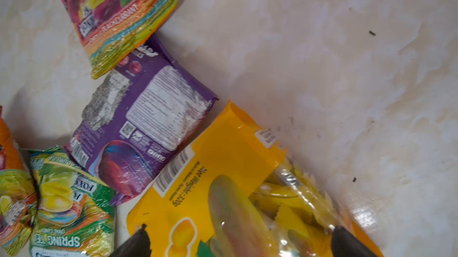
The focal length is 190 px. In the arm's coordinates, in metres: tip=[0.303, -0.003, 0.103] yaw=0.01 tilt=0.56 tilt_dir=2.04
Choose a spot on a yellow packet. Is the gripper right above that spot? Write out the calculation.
Yellow packet: at (233, 192)
Spot straight below the gripper: (248, 216)
Error right in the picture ~ -0.011 m
Error up in the picture ~ 0.014 m
Picture right, in the arm's axes = (cos(yaw), sin(yaw)) = (cos(0.01), sin(0.01)) = (1.000, 0.010)
Picture up, in the arm's axes = (-sin(yaw), cos(yaw)) = (-0.010, 1.000)
Move = error right * picture right + error up * picture up = -0.011 * (1.000, 0.010) + 0.014 * (-0.010, 1.000) = (-0.011, 0.014) m
New position = tip + move = (0.303, -0.003) + (-0.011, 0.014) = (0.292, 0.011) m
Distance to move = sqrt((-0.011)**2 + 0.014**2) = 0.018 m
Lined up (within 0.02 m)? 0.018 < 0.02, so yes
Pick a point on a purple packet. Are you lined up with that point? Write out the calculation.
Purple packet: at (150, 105)
Spot straight below the gripper: (248, 216)
Error right in the picture ~ -0.096 m
Error up in the picture ~ 0.077 m
Picture right, in the arm's axes = (cos(yaw), sin(yaw)) = (cos(0.01), sin(0.01)) = (1.000, 0.010)
Picture up, in the arm's axes = (-sin(yaw), cos(yaw)) = (-0.010, 1.000)
Move = error right * picture right + error up * picture up = -0.096 * (1.000, 0.010) + 0.077 * (-0.010, 1.000) = (-0.097, 0.076) m
New position = tip + move = (0.303, -0.003) + (-0.097, 0.076) = (0.206, 0.073) m
Distance to move = sqrt((-0.097)**2 + 0.076**2) = 0.123 m
Lined up (within 0.02 m)? 0.123 >= 0.02, so no
